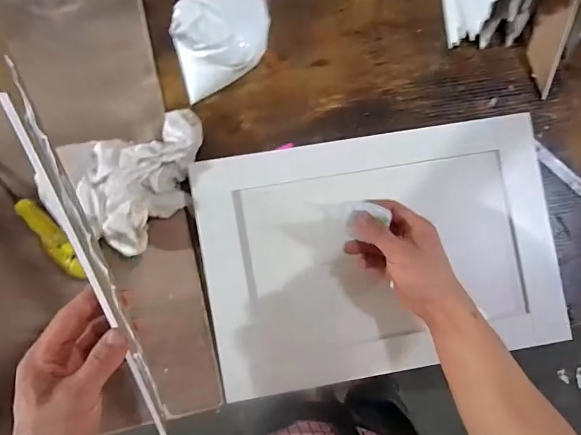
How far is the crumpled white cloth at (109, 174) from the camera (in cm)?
46.6
